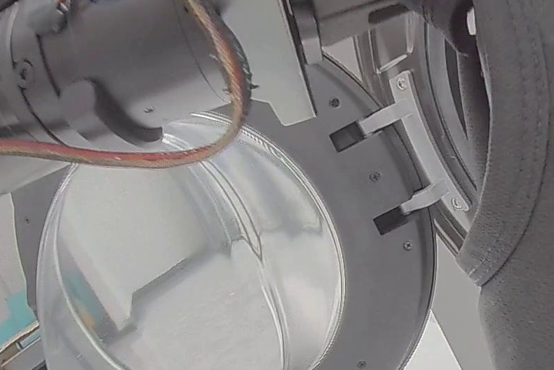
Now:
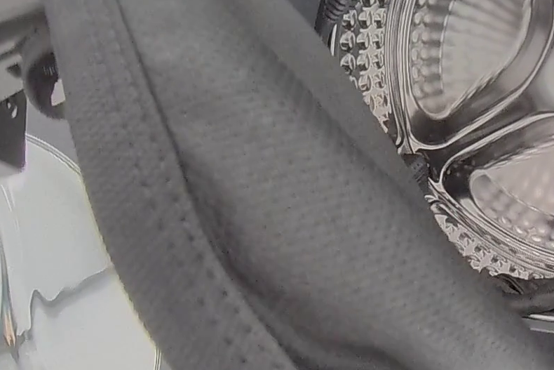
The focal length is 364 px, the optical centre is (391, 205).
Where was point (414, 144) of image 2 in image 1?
hidden
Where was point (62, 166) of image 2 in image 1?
[239, 137]
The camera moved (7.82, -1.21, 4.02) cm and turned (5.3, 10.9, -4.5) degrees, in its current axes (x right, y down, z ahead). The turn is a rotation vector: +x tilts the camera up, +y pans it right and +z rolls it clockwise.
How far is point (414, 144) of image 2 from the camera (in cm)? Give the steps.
Match in image 1: hidden, so can't triangulate
Depth ≈ 53.5 cm
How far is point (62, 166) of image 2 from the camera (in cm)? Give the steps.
Match in image 1: (239, 137)
Lens distortion: too large to triangulate
Depth ≈ 21.6 cm
